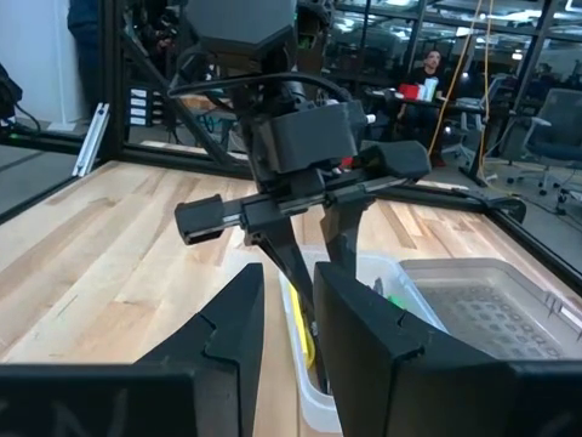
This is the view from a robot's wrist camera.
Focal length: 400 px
Along the gripper's pointing direction, how far is the fingertip plane from the yellow highlighter (inches)?
=> about 6.7in
Where do I need to move, side to side and up and down, to be pointing at the yellow highlighter (inches)?
=> right by 1.2in, down by 6.7in
